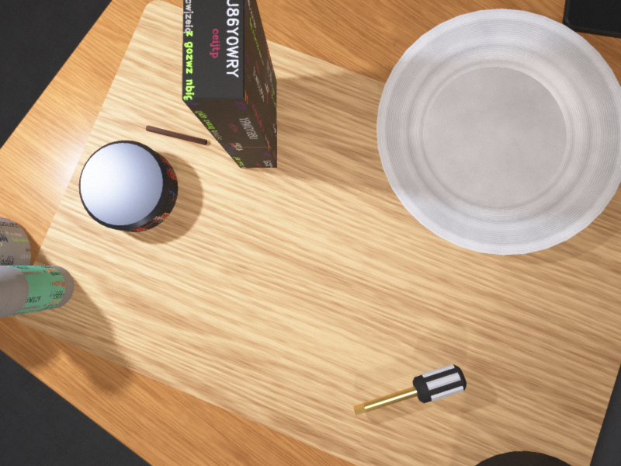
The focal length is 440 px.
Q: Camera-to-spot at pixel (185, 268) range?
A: 43.2 centimeters.
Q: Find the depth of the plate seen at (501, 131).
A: 42.8 centimeters.
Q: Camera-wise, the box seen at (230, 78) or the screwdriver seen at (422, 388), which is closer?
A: The box.
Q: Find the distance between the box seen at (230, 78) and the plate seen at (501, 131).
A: 29.2 centimeters.
